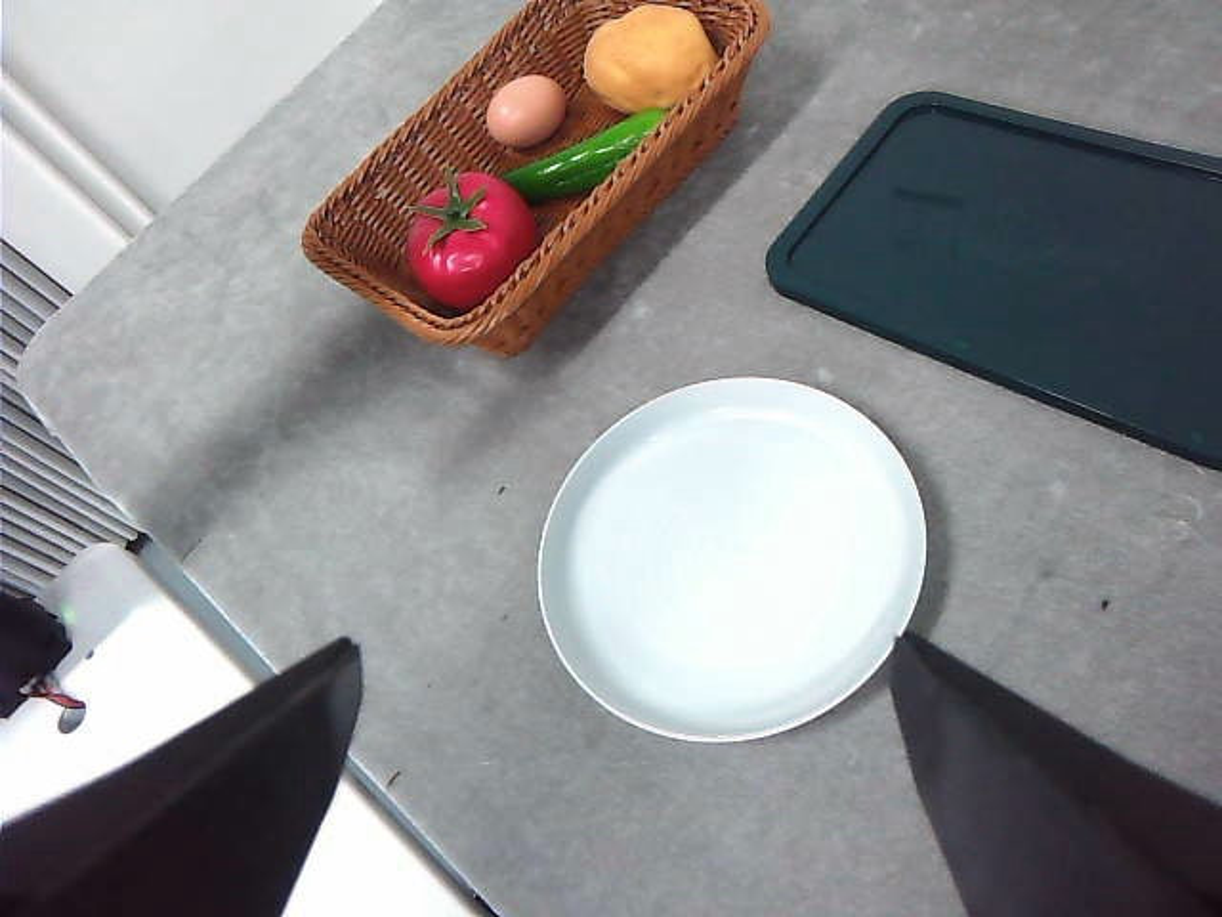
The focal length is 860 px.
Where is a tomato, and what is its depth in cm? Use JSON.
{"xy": [472, 230], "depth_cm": 48.3}
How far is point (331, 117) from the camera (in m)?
0.750
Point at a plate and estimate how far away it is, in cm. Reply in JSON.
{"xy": [732, 553], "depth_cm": 41.7}
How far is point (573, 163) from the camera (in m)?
0.546
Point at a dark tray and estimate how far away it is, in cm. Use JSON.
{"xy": [1037, 253], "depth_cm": 44.2}
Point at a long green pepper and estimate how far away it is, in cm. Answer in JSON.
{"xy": [566, 172], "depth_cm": 55.0}
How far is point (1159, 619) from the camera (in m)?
0.345
